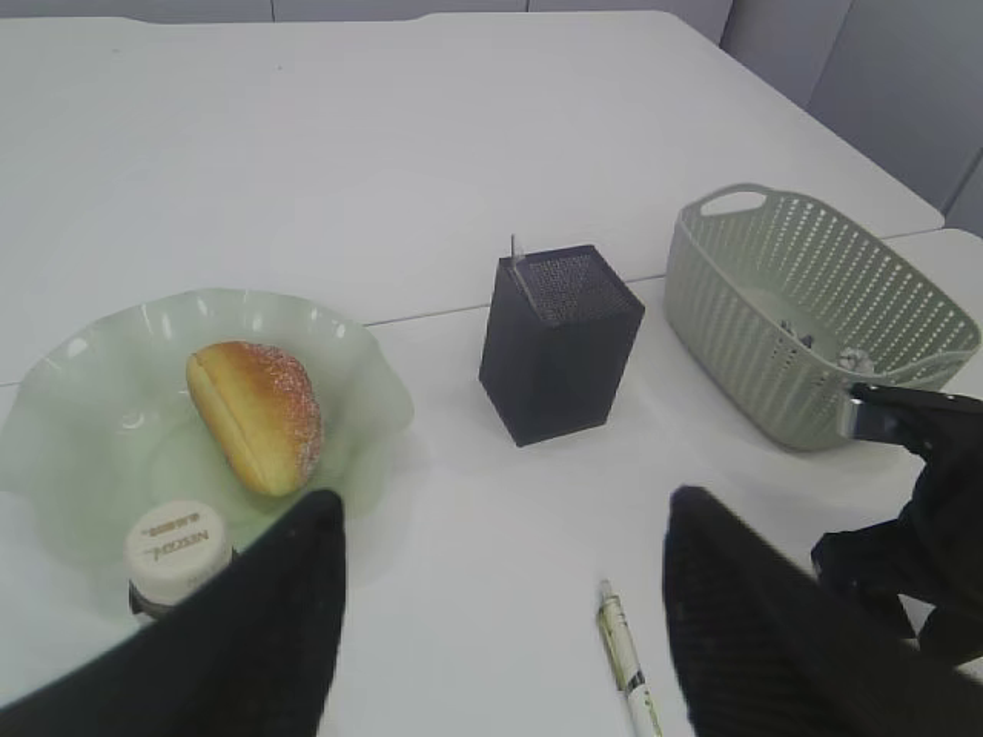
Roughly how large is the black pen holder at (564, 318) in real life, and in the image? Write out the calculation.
True size ≈ 13.1 cm
Edge pixels: (545, 437), (578, 247)
Apparent size = √((578 - 545)² + (437 - 247)²) = 193 px
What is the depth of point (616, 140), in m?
0.87
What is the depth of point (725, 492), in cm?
50.8
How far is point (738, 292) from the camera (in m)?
0.52
